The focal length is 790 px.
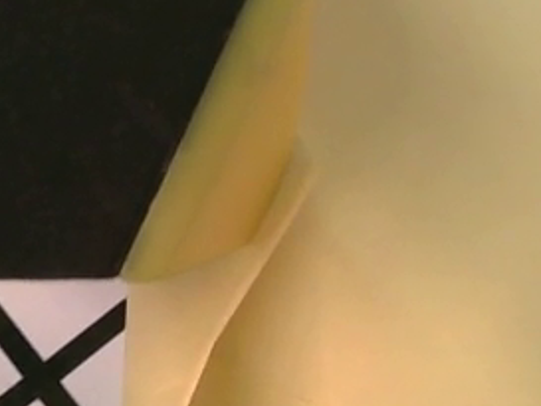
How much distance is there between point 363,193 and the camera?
128mm

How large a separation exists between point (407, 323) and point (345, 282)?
1.1 cm

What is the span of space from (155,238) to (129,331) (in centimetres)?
5.2

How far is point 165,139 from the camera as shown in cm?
6.5

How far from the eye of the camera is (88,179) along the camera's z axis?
0.06 meters

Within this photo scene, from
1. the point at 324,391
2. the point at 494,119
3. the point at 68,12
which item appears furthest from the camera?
the point at 494,119

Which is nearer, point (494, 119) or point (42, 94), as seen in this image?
point (42, 94)

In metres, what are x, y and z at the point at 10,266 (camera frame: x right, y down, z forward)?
(-0.020, 0.005, 0.059)

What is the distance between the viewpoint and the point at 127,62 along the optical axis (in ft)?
0.20

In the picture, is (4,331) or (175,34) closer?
(175,34)

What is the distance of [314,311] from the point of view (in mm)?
118

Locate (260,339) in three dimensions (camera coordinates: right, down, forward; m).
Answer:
(-0.002, 0.020, 0.115)

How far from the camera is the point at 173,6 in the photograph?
0.203 feet

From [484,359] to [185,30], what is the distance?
7.4cm

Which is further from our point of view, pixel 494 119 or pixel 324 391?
pixel 494 119

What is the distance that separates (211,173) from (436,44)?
8.4 cm

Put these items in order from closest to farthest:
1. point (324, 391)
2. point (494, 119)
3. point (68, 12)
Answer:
point (68, 12)
point (324, 391)
point (494, 119)

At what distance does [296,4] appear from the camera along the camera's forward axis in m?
0.07

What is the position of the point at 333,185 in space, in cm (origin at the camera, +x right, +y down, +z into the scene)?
(1.0, -0.3, 12.9)

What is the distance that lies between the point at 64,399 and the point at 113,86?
0.07m

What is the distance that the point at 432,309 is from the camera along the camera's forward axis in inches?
4.70

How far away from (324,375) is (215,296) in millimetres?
20

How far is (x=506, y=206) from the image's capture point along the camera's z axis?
0.420ft
